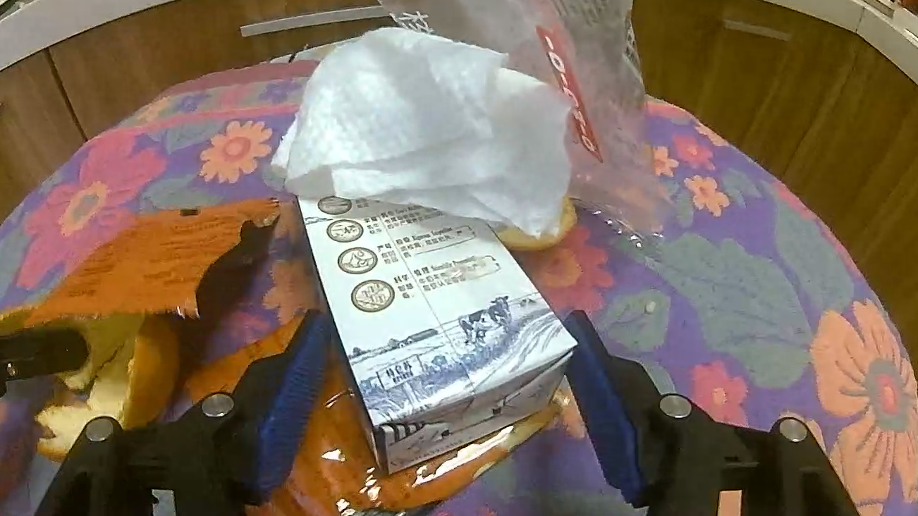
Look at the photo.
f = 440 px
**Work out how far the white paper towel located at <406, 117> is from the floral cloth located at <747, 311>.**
16.4 cm

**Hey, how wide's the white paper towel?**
4.8 cm

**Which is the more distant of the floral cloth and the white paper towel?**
the floral cloth

